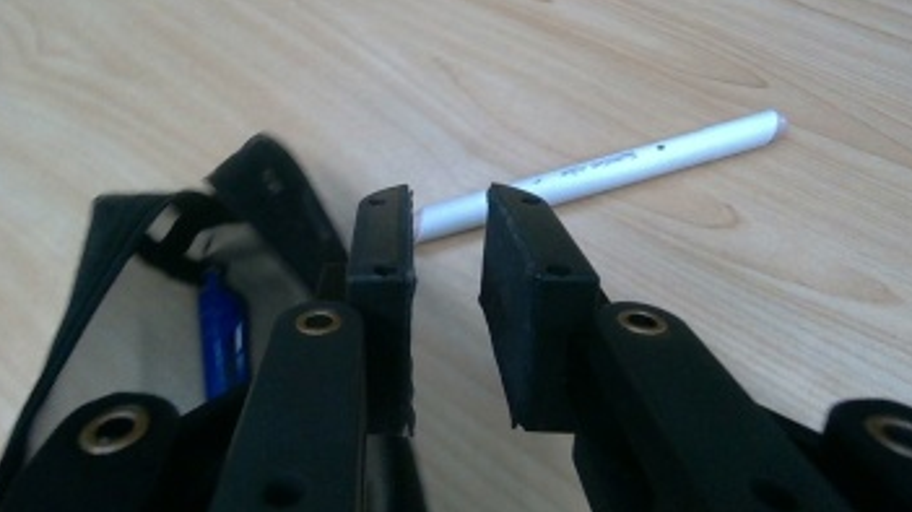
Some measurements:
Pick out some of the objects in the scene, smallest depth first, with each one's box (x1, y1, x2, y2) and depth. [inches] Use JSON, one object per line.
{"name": "white marker pen", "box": [416, 109, 787, 242], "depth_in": 8.2}
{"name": "blue pen", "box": [197, 268, 249, 400], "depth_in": 8.3}

